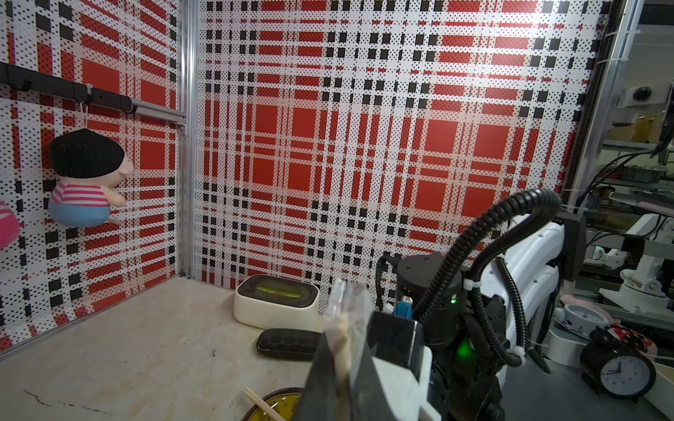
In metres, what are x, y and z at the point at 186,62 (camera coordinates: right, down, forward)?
(-0.437, -0.387, 0.671)

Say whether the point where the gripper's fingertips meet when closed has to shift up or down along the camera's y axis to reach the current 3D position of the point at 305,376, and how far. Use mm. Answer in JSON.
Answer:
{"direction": "down", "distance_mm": 247}

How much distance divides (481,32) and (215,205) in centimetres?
82.9

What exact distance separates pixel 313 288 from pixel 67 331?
497 millimetres

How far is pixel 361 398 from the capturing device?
0.06 m

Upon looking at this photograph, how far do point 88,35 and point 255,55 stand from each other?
330mm

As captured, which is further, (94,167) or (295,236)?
(295,236)

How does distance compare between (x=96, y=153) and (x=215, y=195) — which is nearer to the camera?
(x=96, y=153)

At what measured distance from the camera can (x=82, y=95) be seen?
449 mm

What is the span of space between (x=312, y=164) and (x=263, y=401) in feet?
1.63

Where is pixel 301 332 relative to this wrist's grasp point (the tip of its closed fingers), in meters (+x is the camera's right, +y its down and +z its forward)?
(-0.085, 0.202, 0.417)

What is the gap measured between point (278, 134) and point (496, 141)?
556mm

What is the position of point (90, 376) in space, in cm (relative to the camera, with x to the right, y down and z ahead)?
(-41.6, 26.1, 39.3)

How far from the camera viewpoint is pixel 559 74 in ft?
1.71

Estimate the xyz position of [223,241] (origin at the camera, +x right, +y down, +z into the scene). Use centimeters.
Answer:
(-37.4, 10.0, 75.6)

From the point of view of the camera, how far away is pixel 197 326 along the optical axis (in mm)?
532

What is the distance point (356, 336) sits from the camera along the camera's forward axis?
0.08m

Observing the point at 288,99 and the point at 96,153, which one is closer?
the point at 96,153

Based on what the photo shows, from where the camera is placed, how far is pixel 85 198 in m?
0.44

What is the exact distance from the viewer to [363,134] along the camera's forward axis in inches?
24.55

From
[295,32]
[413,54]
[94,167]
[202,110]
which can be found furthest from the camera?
[202,110]

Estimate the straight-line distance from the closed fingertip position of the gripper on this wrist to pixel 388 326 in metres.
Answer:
0.05

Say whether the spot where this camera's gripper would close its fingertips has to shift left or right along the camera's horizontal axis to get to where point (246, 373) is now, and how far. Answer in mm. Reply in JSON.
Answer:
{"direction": "left", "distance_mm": 174}

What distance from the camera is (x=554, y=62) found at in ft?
1.71

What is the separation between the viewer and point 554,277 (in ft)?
1.24

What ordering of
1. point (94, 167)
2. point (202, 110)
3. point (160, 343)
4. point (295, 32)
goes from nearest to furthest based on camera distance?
1. point (94, 167)
2. point (160, 343)
3. point (295, 32)
4. point (202, 110)

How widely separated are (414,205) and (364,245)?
0.17 metres
